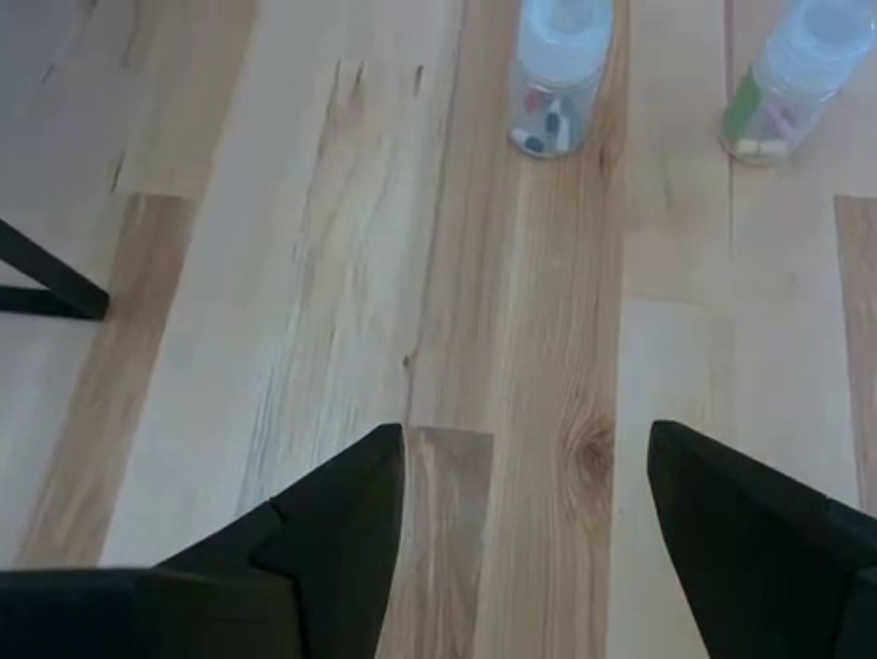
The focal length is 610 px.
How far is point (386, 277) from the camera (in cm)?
24.5
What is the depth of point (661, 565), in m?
0.21
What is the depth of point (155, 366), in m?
0.23
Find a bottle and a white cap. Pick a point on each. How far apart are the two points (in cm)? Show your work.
Bottle: pixel (823, 44), depth ≈ 20.6 cm
White cap: pixel (563, 27), depth ≈ 20.8 cm
Offset in the image plane ≈ 8.9 cm
Depth offset = 20.8 − 20.6 = 0.2 cm
Straight-line distance = √(offset in the image plane² + depth offset²) = √(8.9² + 0.2²) = 8.9 cm
